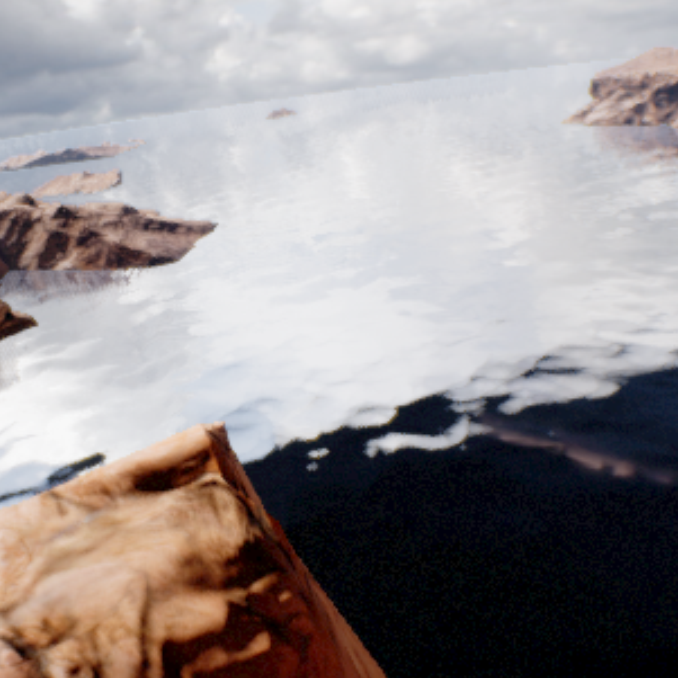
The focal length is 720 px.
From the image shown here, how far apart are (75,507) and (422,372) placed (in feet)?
177

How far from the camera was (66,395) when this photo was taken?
6675 centimetres

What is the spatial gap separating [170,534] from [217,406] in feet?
160

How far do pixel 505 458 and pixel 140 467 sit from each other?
40.8 metres

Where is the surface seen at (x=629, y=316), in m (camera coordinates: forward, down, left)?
(77.69, -2.05, -27.08)

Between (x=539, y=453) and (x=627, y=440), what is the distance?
6256 millimetres

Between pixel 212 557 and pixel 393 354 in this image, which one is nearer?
pixel 212 557

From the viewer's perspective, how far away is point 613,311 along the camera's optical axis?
79091mm

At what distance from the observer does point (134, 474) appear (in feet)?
54.2

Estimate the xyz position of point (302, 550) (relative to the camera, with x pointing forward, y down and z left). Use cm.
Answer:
(4458, 1305, 256)

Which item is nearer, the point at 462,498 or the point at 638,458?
the point at 462,498

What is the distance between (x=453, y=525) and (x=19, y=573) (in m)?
36.5

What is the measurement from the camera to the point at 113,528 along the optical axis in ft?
49.0

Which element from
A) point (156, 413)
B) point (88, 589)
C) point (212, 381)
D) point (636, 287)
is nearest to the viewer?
point (88, 589)

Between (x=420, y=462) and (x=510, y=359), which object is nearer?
(x=420, y=462)

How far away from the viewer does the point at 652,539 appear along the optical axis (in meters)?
45.5

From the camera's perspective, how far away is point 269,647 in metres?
13.9

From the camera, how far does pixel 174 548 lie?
14659mm

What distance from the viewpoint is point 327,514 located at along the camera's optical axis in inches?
1889

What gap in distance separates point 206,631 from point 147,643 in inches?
49.2

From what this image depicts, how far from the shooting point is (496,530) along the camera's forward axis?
4635 cm

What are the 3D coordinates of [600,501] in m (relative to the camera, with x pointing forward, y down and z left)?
(49.03, 10.15, -15.43)

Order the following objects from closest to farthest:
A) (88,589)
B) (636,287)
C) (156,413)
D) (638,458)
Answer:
(88,589) < (638,458) < (156,413) < (636,287)
